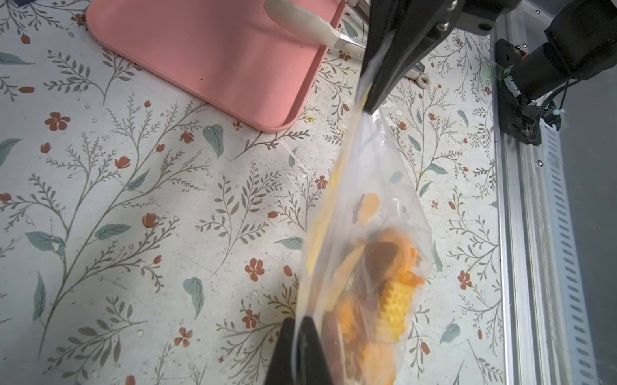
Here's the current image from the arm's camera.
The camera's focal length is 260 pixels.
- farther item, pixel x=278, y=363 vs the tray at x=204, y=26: tray at x=204, y=26
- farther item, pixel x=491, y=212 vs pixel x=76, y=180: pixel x=491, y=212
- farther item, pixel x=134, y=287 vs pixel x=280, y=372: pixel x=134, y=287
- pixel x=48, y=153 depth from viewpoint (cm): 19.7
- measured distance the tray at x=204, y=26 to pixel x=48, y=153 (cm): 18.9
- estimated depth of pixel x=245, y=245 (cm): 22.9
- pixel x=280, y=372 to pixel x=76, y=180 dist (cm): 22.3
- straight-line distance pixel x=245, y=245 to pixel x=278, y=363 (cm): 16.2
